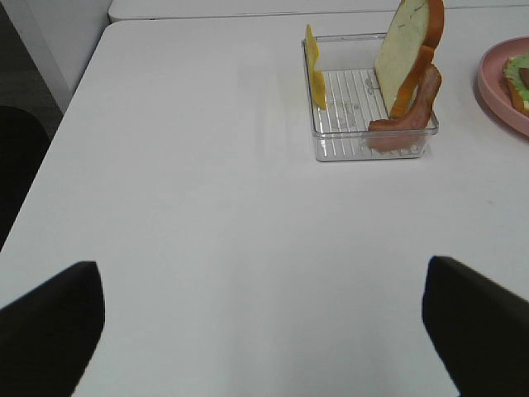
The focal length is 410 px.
Can you tell me how I should move the hand, sideways, vertically and forward or back, to get to the bread slice at (414, 35)? Round it. Right by 17 cm / up by 6 cm / forward by 38 cm
